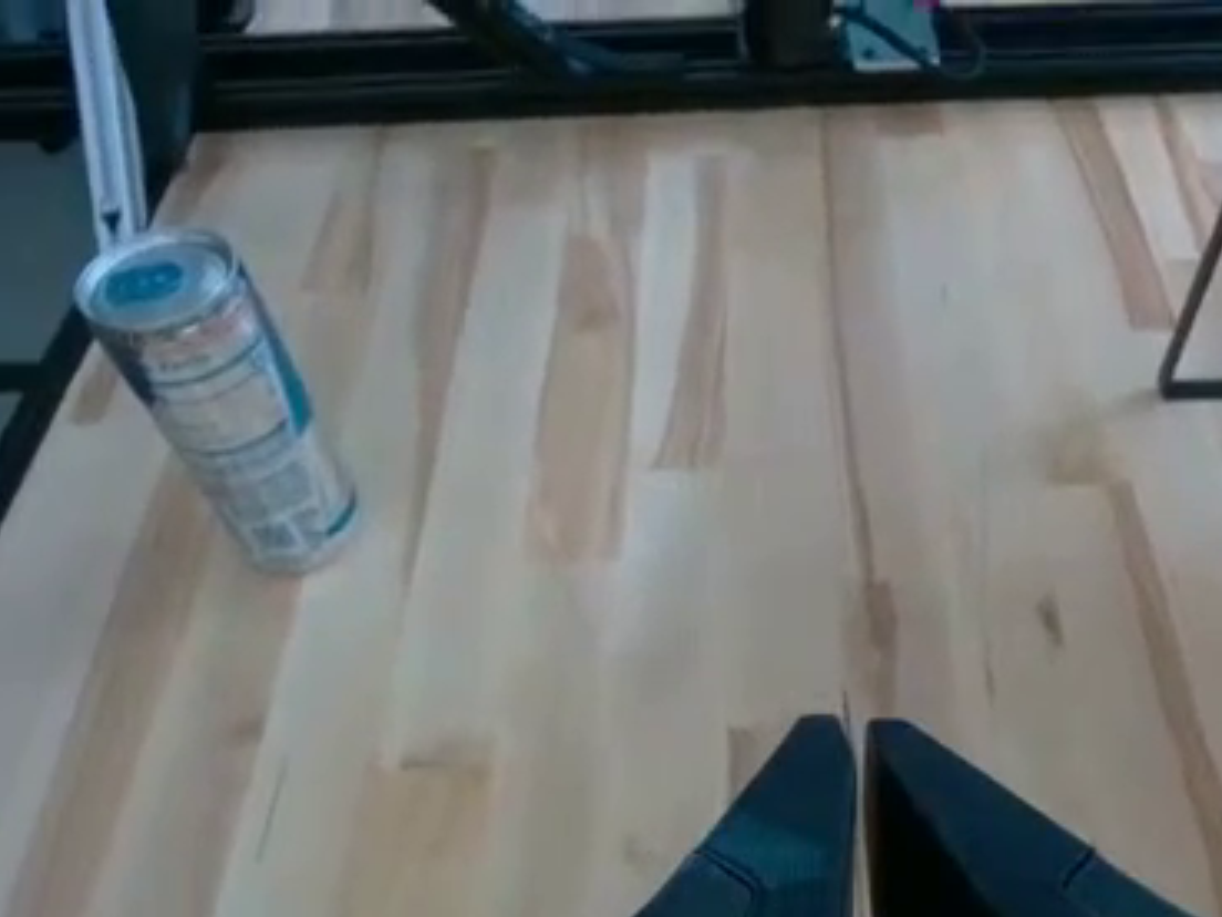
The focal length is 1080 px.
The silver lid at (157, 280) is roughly 53 mm across.
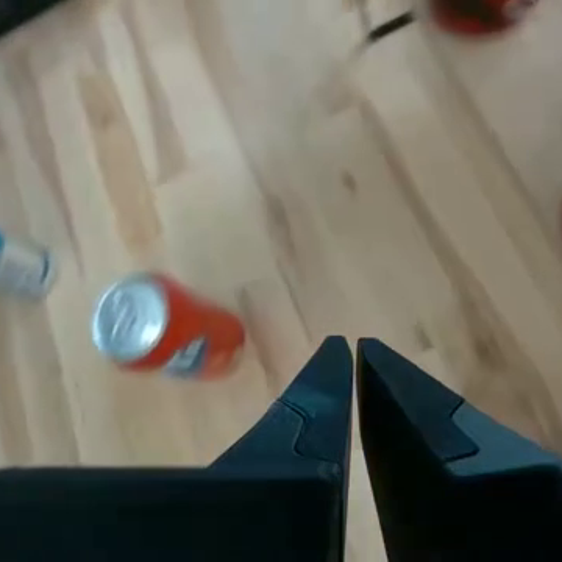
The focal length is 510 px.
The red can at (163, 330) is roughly 55 mm across.
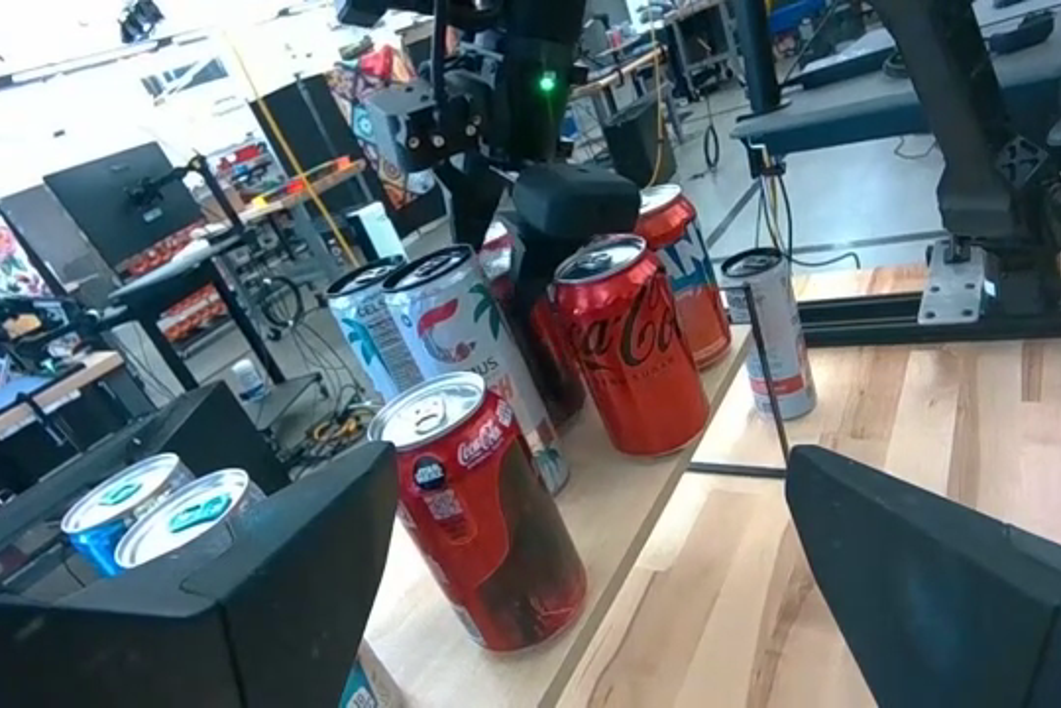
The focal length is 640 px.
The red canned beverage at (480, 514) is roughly 59 mm across.
